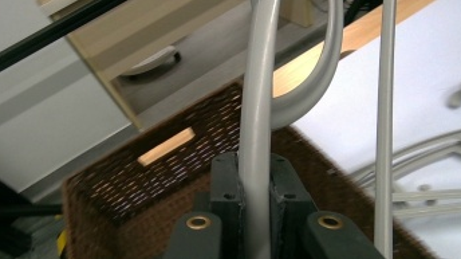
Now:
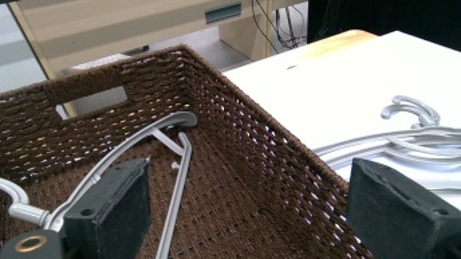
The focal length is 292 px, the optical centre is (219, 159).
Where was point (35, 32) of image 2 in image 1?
[87, 49]
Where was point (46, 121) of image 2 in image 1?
[133, 169]
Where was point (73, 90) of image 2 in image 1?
[150, 142]
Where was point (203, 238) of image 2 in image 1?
out of view
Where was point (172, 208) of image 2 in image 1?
hidden
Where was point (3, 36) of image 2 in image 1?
[63, 60]
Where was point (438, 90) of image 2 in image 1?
out of view
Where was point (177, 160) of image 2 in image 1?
hidden
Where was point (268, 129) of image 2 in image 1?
[332, 174]
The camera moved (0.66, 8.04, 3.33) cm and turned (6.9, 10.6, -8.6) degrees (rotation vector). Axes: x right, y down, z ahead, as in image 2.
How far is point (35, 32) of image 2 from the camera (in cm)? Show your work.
Match in image 1: (87, 49)
Lens distortion: small
Without the rotation = (87, 49) rotated by (-6.9, -10.6, 8.6) degrees = (40, 55)
Shift in y = 55 - 32 = 23 px
Pixels from centre = 55 - 159 = -104 px
Depth = (focal length * move down - pixels from centre * move ahead) / shift = (292 * 8.04 - (-104) * 3.33) / 23 = (2347.68 - (-346.32)) / 23 = 2694 / 23 = 117.1 cm
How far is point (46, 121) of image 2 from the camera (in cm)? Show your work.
Match in image 1: (133, 169)
Lens distortion: small
Without the rotation = (133, 169) rotated by (-6.9, -10.6, 8.6) degrees = (66, 188)
Shift in y = 188 - 121 = 67 px
Pixels from centre = 188 - 159 = 29 px
Depth = (focal length * move down - pixels from centre * move ahead) / shift = (292 * 8.04 - 29 * 3.33) / 67 = (2347.68 - 96.57) / 67 = 2251.11 / 67 = 33.6 cm
